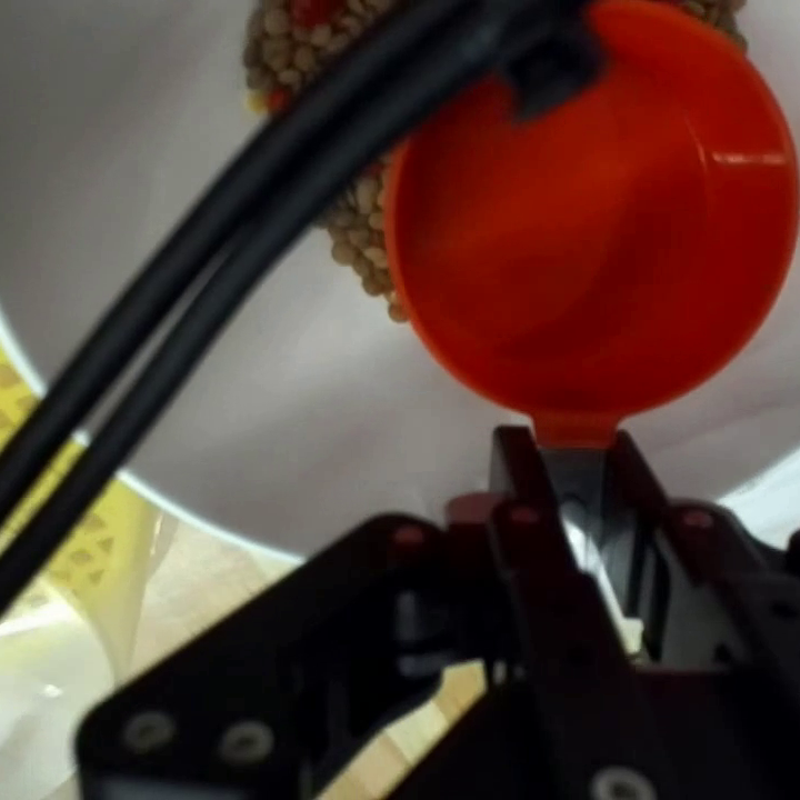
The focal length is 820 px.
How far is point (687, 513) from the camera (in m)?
0.129
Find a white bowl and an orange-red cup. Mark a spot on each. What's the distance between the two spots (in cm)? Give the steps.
White bowl: at (320, 431), depth ≈ 18.2 cm
Orange-red cup: at (592, 223), depth ≈ 18.4 cm
Gap in the image plane ≈ 7.7 cm
Depth gap = 18.4 - 18.2 = 0.2 cm
Distance = sqrt(gap in the image plane^2 + depth gap^2) = sqrt(7.7^2 + 0.2^2) = 7.7 cm
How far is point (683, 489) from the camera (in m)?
0.184
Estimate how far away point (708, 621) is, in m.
0.104
